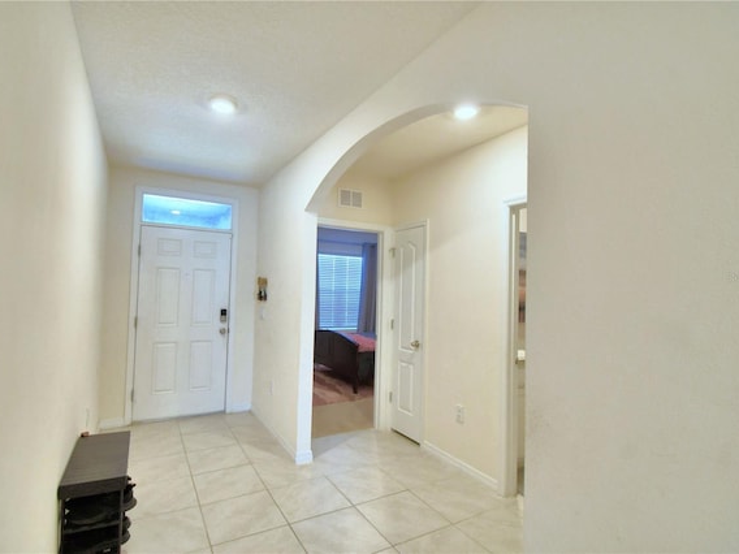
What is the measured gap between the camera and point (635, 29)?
1016 millimetres

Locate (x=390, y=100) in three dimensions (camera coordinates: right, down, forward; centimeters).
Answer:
(11, -94, 200)

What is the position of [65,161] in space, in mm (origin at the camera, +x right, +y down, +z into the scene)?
(-1304, -494, 1564)

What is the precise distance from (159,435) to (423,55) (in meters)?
3.65

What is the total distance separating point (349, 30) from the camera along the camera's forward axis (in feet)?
5.40

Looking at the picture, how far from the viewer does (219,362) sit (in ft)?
13.2

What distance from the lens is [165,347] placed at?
12.5ft

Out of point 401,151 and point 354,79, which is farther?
point 401,151

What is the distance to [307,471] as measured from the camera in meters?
2.78

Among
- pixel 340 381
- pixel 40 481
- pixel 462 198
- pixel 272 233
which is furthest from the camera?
pixel 340 381

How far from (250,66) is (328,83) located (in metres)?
0.42

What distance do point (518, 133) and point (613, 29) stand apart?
5.35 feet

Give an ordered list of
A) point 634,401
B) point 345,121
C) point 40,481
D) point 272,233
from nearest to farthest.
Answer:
point 634,401, point 40,481, point 345,121, point 272,233

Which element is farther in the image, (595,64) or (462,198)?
(462,198)

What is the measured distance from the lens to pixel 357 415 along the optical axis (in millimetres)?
4177

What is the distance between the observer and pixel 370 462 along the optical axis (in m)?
2.98

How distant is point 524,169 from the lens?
8.31 feet

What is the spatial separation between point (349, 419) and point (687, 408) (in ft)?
11.5

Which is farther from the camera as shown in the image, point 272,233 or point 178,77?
point 272,233

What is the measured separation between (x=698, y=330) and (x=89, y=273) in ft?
9.99

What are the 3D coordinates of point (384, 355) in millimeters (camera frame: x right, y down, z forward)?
(145, 795, 3807)

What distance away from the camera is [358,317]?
26.3 feet

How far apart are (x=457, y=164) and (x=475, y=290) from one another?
1.05m
